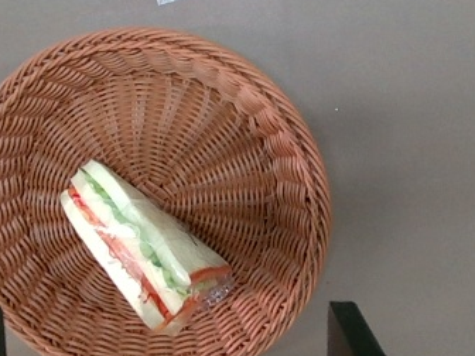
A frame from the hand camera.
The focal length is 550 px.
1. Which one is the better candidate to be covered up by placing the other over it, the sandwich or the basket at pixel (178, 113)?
The sandwich.
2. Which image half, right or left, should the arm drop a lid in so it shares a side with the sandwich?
Left.
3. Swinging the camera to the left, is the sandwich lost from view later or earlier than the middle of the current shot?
Later.
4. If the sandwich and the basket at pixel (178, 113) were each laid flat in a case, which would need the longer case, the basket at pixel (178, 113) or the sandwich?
The basket.
